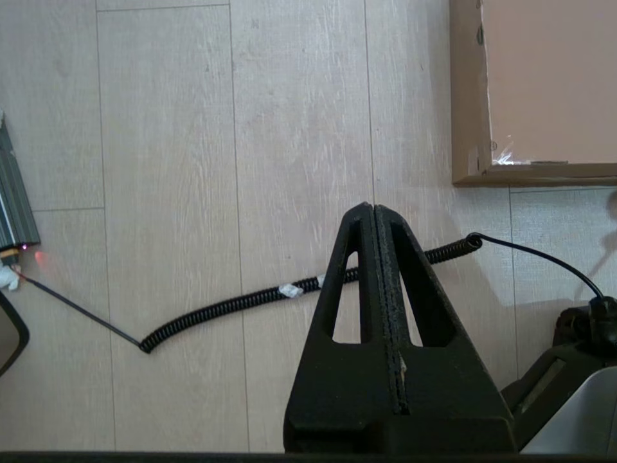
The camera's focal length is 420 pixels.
Operator: Say how far the surface at [33, 103] is from the surface at [51, 247]. A rough figure will do. Say it as you would aloud.
Robot: Two hundred eighteen millimetres.
Operator: Find the distance between the surface at [344, 29] and the camera. A rough figure will do. Say it as you would aloud.
Robot: Six hundred twenty-one millimetres.
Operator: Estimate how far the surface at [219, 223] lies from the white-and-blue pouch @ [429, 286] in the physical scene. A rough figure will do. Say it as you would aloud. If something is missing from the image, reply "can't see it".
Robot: can't see it
Operator: Is there a shoebox in view?
Robot: Yes.
